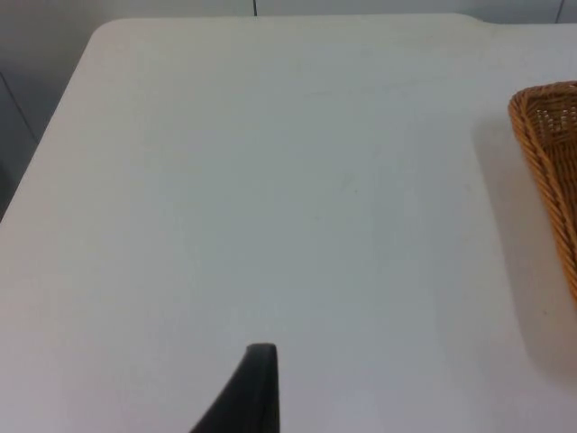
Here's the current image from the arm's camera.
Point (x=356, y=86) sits 661 millimetres from the camera.
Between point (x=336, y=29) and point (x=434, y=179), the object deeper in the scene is point (x=336, y=29).
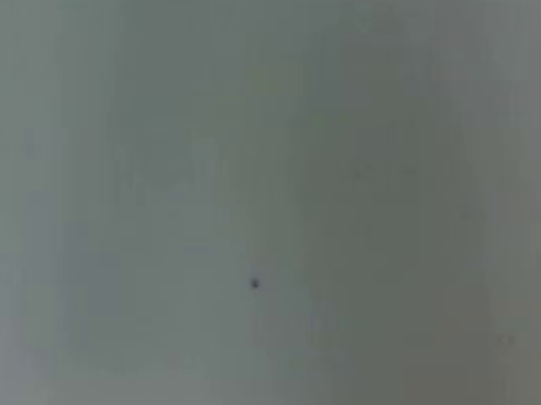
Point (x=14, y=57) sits 355 millimetres from the camera.
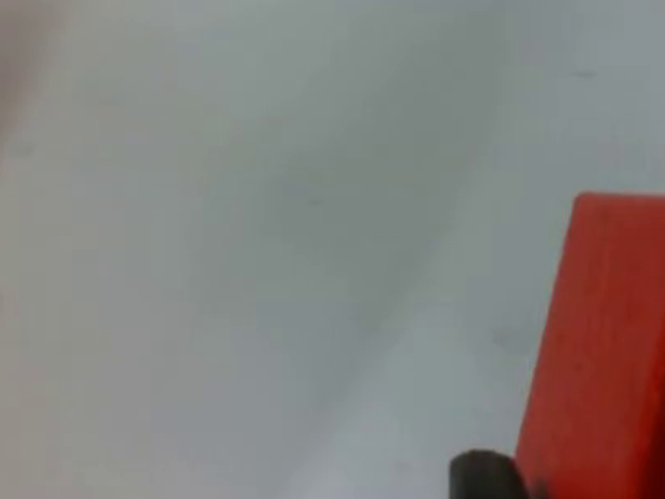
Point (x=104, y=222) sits 387 millimetres from the camera.
